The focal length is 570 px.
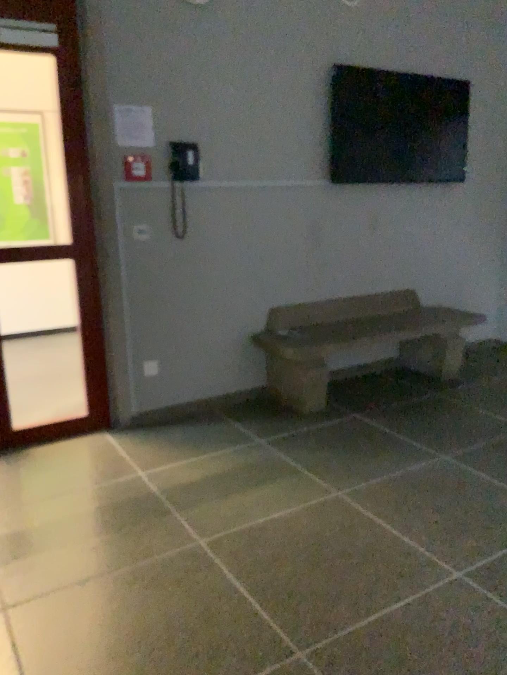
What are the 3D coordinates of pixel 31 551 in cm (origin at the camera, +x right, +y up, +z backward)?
(-85, -85, -220)

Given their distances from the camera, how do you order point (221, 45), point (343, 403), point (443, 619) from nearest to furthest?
point (443, 619), point (221, 45), point (343, 403)

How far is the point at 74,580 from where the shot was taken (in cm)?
203

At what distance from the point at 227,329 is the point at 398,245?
1.54 m

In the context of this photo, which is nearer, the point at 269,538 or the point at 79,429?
the point at 269,538

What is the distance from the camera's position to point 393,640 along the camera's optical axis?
5.69 ft

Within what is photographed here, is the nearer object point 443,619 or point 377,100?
point 443,619

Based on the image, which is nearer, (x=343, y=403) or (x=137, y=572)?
(x=137, y=572)

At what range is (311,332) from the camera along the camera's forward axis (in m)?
3.67

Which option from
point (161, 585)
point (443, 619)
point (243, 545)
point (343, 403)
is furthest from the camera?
point (343, 403)

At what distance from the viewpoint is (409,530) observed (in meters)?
2.29

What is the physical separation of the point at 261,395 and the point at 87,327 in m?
1.25

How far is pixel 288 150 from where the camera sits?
3.66 metres

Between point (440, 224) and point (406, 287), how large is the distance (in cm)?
57

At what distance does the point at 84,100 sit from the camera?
303 cm

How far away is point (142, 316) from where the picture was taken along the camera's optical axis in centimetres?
338

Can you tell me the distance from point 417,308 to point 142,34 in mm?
2674

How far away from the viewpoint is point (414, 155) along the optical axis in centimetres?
411

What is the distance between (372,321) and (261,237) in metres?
0.98

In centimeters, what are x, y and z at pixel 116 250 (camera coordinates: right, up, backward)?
(-77, 45, -323)

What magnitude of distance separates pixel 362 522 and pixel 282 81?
265 centimetres

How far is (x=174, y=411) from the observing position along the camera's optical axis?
3549 millimetres

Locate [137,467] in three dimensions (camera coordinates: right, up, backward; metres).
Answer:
(-0.59, -0.70, -2.89)
